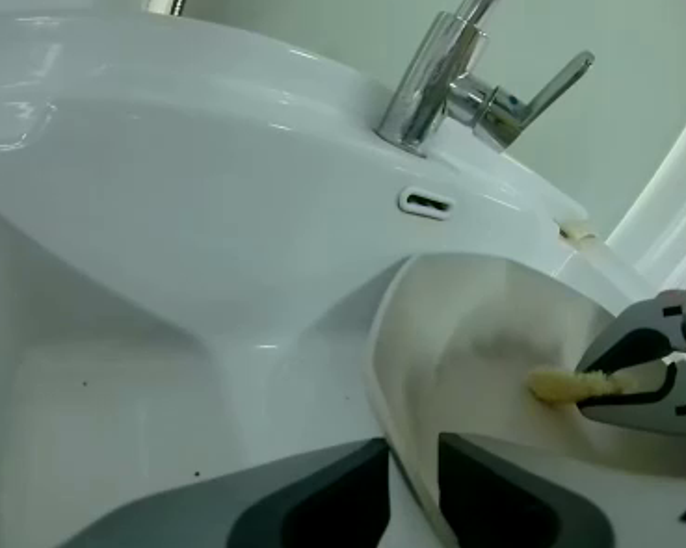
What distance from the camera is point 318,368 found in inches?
7.60

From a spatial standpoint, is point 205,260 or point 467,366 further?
point 467,366

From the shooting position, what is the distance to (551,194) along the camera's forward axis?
37.3 cm

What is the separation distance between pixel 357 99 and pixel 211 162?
143 mm

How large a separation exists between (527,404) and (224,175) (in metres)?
0.290

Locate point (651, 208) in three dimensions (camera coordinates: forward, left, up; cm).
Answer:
(75.2, -130.1, 32.9)

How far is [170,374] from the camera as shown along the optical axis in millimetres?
153

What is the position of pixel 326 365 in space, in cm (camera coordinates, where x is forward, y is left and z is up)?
(19.7, 1.3, -6.4)

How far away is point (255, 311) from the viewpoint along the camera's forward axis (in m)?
0.180

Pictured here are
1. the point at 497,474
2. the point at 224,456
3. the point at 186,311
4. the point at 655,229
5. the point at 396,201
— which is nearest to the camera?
the point at 497,474

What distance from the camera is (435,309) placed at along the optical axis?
225 millimetres

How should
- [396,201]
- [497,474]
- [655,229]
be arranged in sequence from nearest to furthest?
[497,474] → [396,201] → [655,229]

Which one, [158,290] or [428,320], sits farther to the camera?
[428,320]

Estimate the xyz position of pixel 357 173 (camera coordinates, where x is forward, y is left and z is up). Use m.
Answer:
(0.167, -0.007, 0.061)

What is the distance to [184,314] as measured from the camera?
0.161m

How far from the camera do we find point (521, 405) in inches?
8.01

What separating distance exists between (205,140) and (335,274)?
0.109m

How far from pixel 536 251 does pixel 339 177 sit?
0.849 ft

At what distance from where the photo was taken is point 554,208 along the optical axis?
383 mm

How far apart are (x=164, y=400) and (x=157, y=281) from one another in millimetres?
64

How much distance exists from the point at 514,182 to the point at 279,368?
14.22 inches

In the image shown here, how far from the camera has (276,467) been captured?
3.04 inches

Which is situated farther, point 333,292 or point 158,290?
point 333,292
